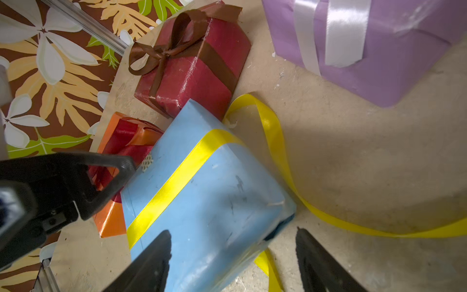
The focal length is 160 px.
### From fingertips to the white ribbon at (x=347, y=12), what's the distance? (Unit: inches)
The white ribbon at (x=347, y=12) is 5.6 in away.

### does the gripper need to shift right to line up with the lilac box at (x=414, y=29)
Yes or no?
Yes.

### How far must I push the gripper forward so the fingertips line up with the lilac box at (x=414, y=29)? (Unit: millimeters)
36 mm or so.

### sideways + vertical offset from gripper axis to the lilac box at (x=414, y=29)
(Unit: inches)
Shift 3.6 in to the right and 3.9 in up.

